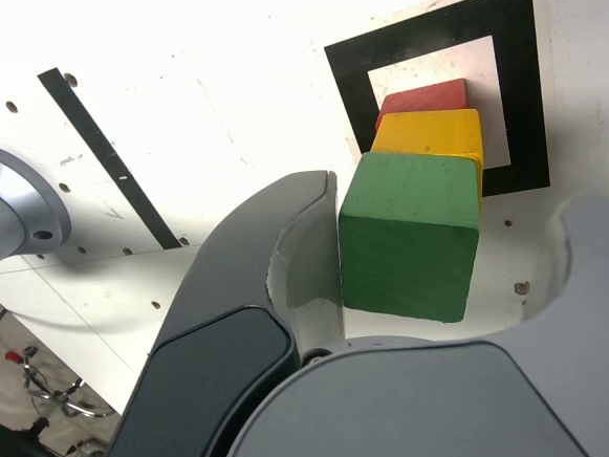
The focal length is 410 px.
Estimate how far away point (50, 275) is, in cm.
40.3
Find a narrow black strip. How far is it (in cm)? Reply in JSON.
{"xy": [101, 149], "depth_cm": 28.8}
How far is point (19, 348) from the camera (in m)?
2.42
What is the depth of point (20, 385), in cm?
254.6
